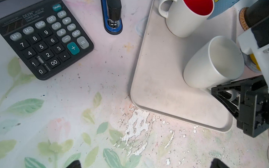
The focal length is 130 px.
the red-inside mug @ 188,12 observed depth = 27 centimetres
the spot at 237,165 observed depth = 30 centimetres
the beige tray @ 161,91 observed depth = 30 centimetres
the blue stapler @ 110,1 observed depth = 27 centimetres
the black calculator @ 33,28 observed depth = 26 centimetres
